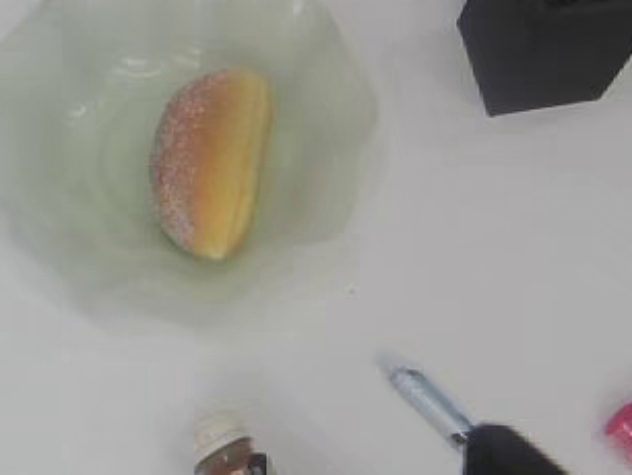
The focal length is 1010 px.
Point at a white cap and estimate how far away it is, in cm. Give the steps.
Position in the image: (219, 430)
Edges: (195, 444), (239, 417)
Size in the image = √((239 - 195)² + (444 - 417)²) = 52 px
Real size ≈ 2.6 cm
Distance from the camera = focal length · real size / size in the image = 1010 · 2.6 / 52 = 50.5 cm
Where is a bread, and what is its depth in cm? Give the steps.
Position in the image: (209, 143)
Edges: (189, 251), (225, 71)
Size in the image = √((225 - 189)² + (251 - 71)²) = 184 px
Real size ≈ 10.6 cm
Distance from the camera = focal length · real size / size in the image = 1010 · 10.6 / 184 = 58.2 cm
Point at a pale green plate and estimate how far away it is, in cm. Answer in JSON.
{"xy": [81, 81], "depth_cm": 60.8}
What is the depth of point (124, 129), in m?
0.613
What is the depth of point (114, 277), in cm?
57.1
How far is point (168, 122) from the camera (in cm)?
55.5
